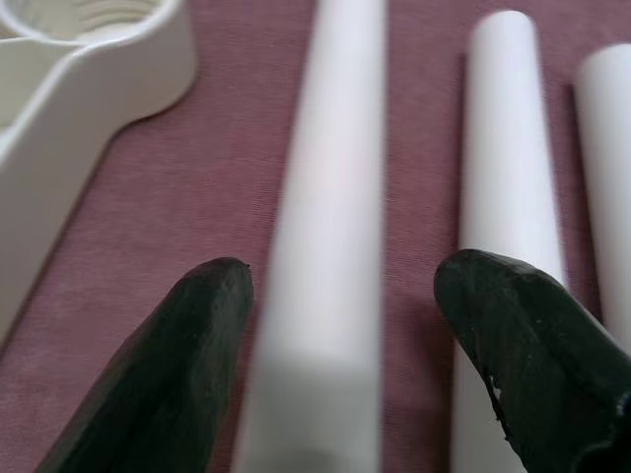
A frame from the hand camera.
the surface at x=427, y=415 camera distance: 11.1 centimetres.
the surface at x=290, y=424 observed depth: 9.1 centimetres.
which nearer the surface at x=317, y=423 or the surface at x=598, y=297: The surface at x=317, y=423.
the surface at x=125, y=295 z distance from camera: 12.9 centimetres.
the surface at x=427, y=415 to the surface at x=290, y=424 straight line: 4.3 centimetres.
